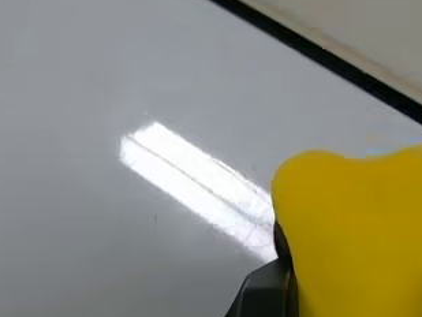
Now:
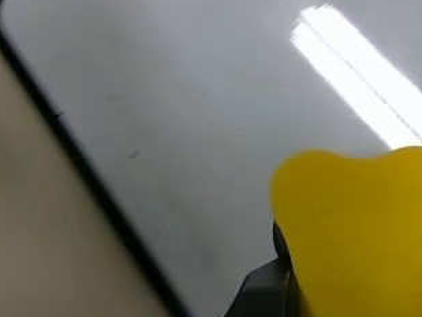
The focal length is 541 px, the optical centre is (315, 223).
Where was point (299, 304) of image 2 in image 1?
on the gripper
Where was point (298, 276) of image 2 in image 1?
on the gripper
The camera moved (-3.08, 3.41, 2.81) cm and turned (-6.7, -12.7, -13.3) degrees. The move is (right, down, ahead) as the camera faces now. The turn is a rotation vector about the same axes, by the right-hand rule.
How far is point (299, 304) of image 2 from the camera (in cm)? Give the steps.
In image 1: it moves with the camera, so can't triangulate
Estimated depth ≈ 9.1 cm
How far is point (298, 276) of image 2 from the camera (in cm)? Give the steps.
In image 1: it moves with the camera, so can't triangulate
Estimated depth ≈ 9.1 cm
